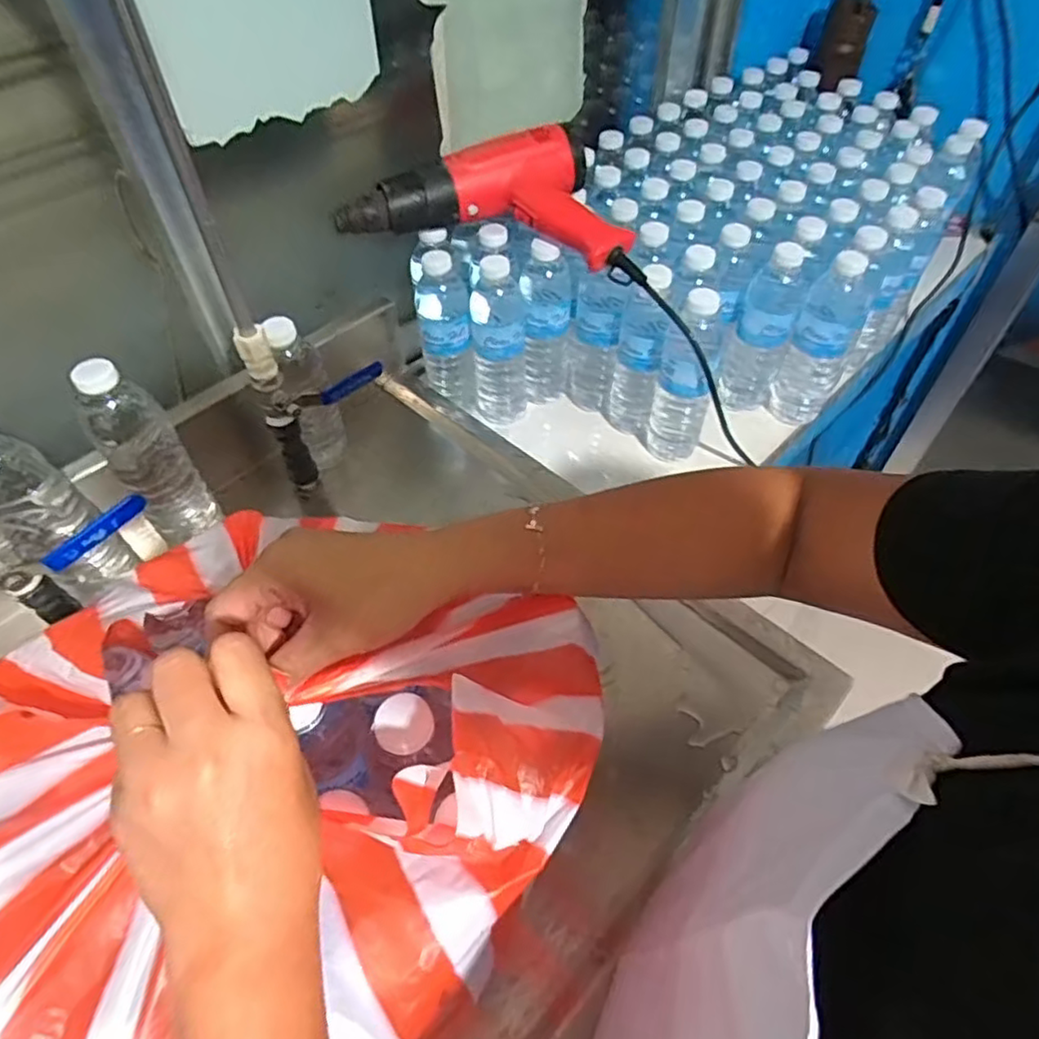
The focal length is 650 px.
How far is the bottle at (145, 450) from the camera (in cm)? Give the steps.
Endpoints: (83, 360), (199, 533)
Actual span ≈ 18.6 cm
Apparent span = √((199 - 83)² + (533 - 360)²) = 208 px
Distance = focal length · actual span / apparent span = 650 · 18.6 / 208 = 58.1 cm
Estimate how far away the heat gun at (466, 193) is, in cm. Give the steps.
Endpoints: (347, 203), (633, 245)
Actual span ≈ 30.5 cm
Apparent span = √((633 - 347)² + (245 - 203)²) = 289 px
Distance = focal length · actual span / apparent span = 650 · 30.5 / 289 = 68.6 cm
